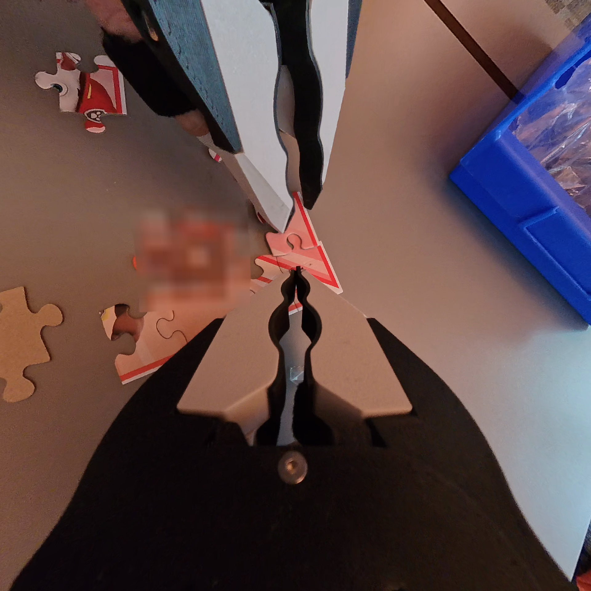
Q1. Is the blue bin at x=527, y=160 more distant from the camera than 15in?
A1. nope

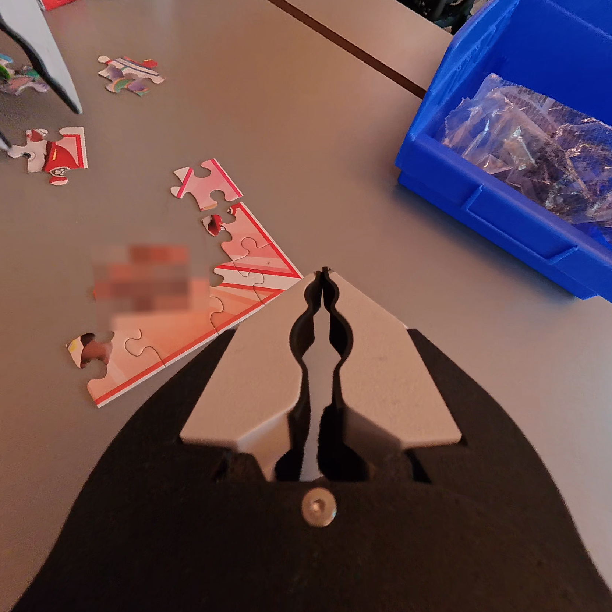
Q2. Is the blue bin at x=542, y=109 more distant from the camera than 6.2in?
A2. yep

